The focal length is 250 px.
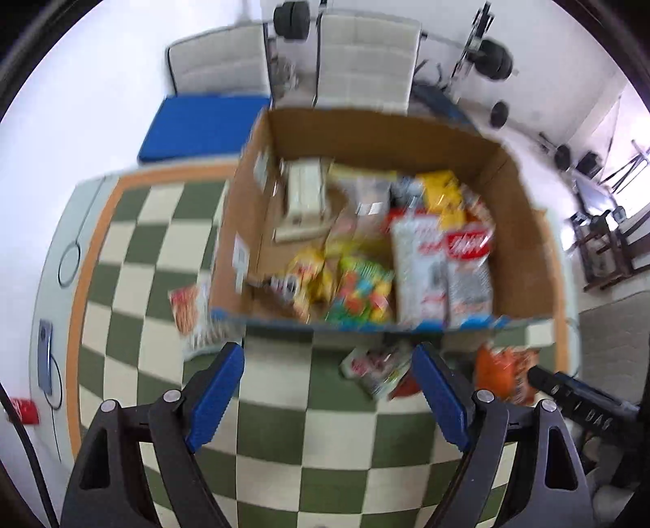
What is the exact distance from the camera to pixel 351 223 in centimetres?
27.6

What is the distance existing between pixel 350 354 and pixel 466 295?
0.510 feet

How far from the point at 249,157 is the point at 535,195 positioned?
1982mm

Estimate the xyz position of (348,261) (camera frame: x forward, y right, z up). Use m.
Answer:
(0.290, 0.023, 0.015)

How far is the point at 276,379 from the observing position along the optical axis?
26.6cm

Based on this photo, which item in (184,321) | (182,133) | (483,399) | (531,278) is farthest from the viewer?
(182,133)

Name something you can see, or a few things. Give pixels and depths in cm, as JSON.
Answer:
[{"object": "cardboard box", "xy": [523, 251], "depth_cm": 23.8}, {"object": "checkered table", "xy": [276, 439], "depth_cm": 24.1}]

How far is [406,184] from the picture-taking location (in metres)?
0.312

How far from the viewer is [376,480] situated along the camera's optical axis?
0.225 m

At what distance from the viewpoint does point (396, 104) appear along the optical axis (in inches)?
34.25

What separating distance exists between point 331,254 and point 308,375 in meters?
0.145

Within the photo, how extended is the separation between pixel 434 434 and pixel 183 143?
3.154 ft

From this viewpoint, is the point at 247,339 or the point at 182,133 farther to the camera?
the point at 182,133

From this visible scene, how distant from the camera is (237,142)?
67.7cm

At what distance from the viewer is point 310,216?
11.45 inches

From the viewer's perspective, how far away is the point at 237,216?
224mm

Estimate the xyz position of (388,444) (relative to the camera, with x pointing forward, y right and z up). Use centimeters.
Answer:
(24.2, 7.2, -20.3)

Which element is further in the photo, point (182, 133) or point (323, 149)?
point (182, 133)
